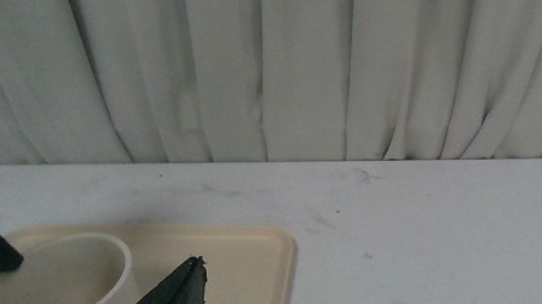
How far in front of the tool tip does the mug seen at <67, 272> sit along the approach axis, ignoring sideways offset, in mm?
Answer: 205 millimeters or so.
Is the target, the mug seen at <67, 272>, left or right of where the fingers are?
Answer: From what I can see, left.
